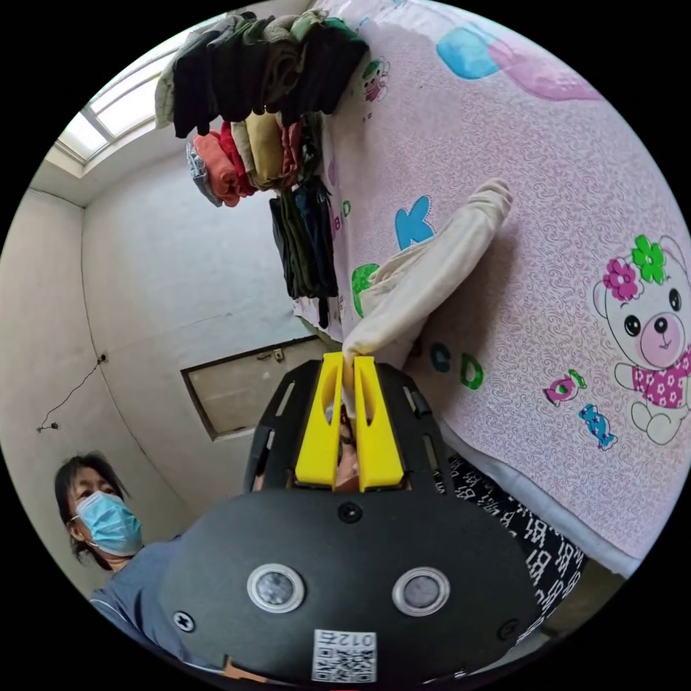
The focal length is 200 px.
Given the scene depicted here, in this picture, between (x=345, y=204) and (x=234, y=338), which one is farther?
(x=234, y=338)

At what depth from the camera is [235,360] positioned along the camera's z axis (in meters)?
2.25

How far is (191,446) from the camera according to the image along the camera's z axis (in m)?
2.08

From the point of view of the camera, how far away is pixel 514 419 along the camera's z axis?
8.36 inches

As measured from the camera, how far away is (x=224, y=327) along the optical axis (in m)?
2.04

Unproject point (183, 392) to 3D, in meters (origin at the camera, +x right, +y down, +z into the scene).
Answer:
(-1.980, 0.552, 1.983)

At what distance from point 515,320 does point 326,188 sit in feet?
2.57

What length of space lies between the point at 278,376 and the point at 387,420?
100.19 inches

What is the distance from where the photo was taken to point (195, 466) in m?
2.10

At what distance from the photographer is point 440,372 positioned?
0.34 metres

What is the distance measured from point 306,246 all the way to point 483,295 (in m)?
0.68

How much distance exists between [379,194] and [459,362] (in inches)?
14.91

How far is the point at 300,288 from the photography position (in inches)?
30.41

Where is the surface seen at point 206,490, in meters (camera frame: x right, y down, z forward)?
(-2.114, 2.165, 2.172)

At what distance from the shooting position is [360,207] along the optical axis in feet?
1.53

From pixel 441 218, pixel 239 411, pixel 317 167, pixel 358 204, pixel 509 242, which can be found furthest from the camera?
pixel 239 411

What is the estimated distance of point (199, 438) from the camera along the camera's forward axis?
2.12 m

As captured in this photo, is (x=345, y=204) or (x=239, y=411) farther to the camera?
(x=239, y=411)

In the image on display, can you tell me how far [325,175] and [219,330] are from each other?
1996 mm

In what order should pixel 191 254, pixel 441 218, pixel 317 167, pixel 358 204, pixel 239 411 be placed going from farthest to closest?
pixel 239 411, pixel 191 254, pixel 317 167, pixel 358 204, pixel 441 218

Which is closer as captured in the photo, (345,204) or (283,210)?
(345,204)

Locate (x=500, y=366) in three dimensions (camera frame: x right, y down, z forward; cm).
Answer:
(20.3, 2.6, 22.0)

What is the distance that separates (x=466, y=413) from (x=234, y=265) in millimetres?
2352
